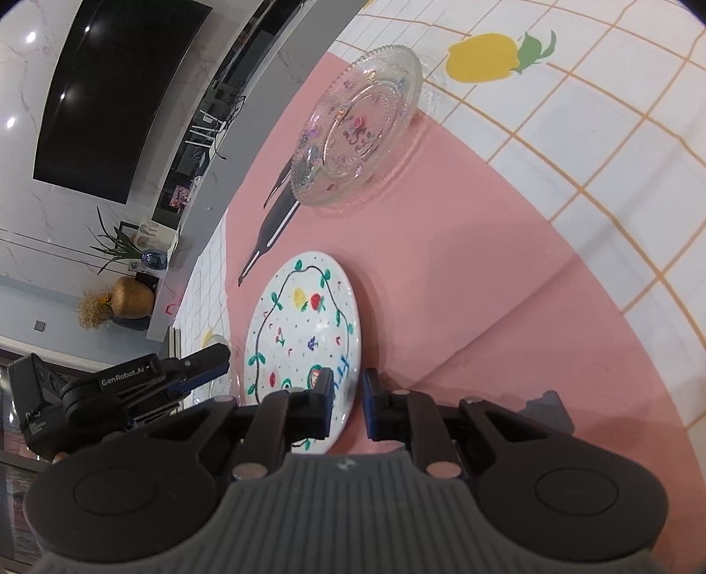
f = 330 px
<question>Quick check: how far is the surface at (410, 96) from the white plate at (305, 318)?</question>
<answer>As the crow flies, the surface at (410, 96) to the white plate at (305, 318) is 0.160 metres.</answer>
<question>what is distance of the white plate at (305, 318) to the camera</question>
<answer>From the lens, the white plate at (305, 318) is about 0.219 metres away.</answer>
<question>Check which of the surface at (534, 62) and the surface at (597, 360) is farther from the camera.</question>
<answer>Of the surface at (534, 62) and the surface at (597, 360), the one with the larger depth is the surface at (534, 62).</answer>
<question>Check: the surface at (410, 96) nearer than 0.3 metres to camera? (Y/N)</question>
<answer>Y</answer>
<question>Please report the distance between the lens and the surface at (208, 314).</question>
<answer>The camera sees the surface at (208, 314) at a depth of 0.432 metres.</answer>
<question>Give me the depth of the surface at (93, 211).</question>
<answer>From the lens, the surface at (93, 211) is about 1.538 metres away.</answer>
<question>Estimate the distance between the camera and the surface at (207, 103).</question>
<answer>The depth of the surface at (207, 103) is 1.369 metres.</answer>
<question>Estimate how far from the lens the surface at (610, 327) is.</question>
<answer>The camera sees the surface at (610, 327) at a depth of 0.085 metres.</answer>
